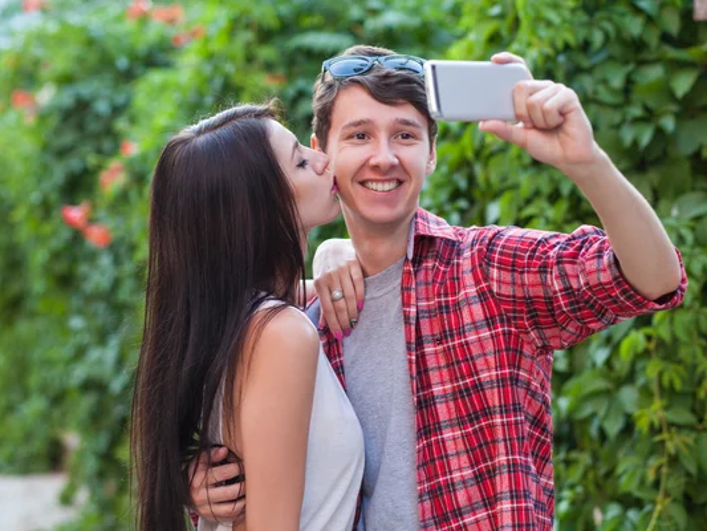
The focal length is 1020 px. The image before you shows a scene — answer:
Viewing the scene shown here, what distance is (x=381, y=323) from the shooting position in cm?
213

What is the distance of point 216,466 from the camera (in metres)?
2.02

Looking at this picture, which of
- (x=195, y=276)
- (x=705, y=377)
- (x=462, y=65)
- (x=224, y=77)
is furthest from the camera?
(x=224, y=77)

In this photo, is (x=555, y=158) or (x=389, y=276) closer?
(x=555, y=158)

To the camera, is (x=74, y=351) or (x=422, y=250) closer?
(x=422, y=250)

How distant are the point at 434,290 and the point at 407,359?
0.15 meters

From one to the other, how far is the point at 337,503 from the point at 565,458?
128 centimetres

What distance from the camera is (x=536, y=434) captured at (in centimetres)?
199

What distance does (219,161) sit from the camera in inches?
79.4

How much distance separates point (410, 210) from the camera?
210 centimetres

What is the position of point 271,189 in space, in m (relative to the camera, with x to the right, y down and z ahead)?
(-0.16, -0.15, 2.04)

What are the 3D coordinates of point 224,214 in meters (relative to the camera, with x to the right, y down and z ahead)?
(-0.25, -0.10, 2.00)

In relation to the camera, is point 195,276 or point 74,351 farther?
point 74,351

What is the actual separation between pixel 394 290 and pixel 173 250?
468mm

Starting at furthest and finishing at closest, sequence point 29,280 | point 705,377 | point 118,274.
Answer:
point 29,280 → point 118,274 → point 705,377

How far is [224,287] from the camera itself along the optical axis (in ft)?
6.55

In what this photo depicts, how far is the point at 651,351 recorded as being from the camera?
9.03ft

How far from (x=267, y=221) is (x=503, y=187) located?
124 cm

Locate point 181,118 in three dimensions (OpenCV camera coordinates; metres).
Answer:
(-0.72, -0.61, 4.27)

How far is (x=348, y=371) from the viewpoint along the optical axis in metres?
2.13

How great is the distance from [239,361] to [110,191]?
3353 millimetres

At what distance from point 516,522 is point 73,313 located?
15.0ft

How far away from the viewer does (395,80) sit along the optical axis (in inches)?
82.6
